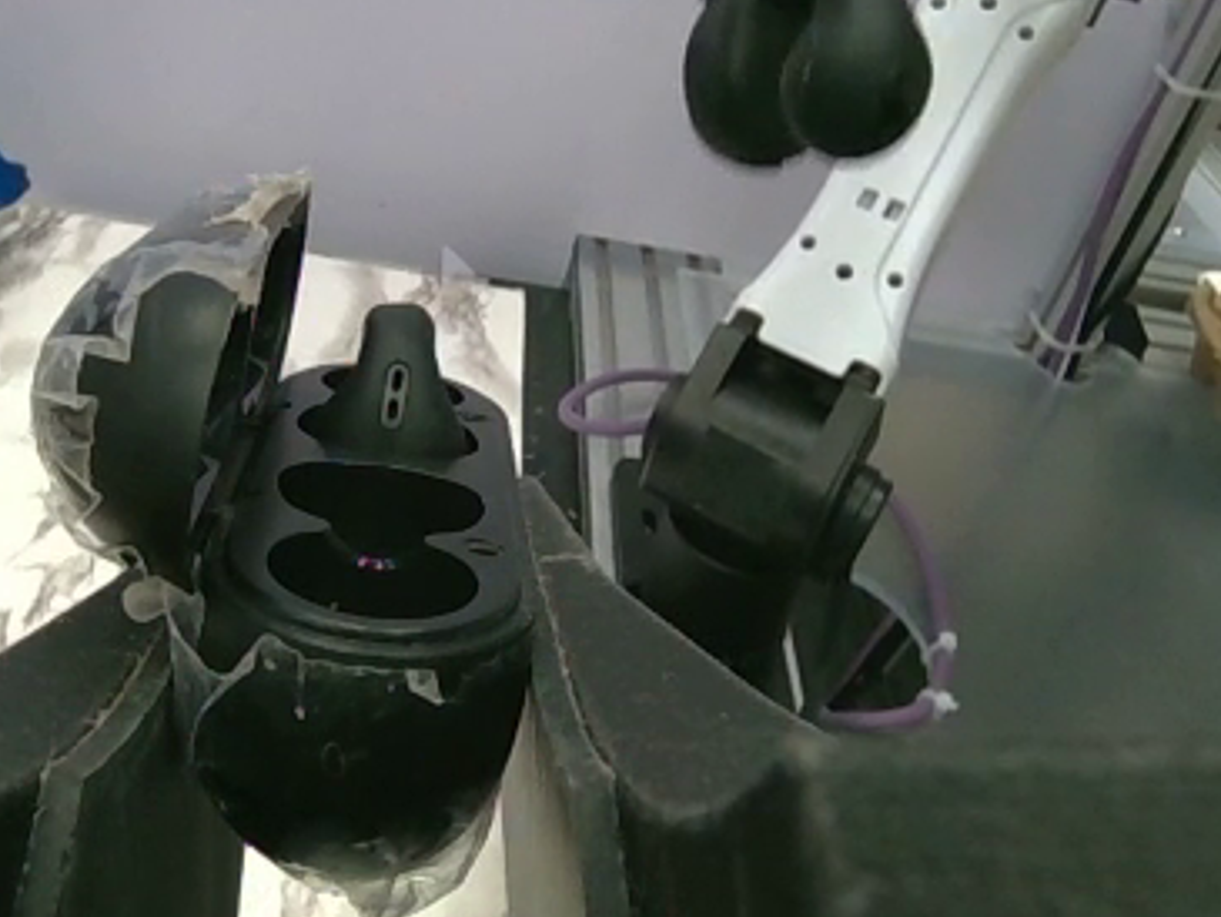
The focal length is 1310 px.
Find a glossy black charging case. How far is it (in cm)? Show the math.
Pixel: (326, 523)
Endpoints: (164, 226), (476, 844)
Apparent span = √((476 − 164)² + (844 − 226)²) = 692 px
True span ≈ 4.9 cm
Distance from the camera = focal length × true span / apparent span = 1310 × 4.9 / 692 = 9.3 cm
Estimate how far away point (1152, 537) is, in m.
0.675
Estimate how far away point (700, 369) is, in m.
0.487
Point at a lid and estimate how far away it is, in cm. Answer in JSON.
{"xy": [162, 356], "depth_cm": 7.8}
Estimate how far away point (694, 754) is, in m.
0.075
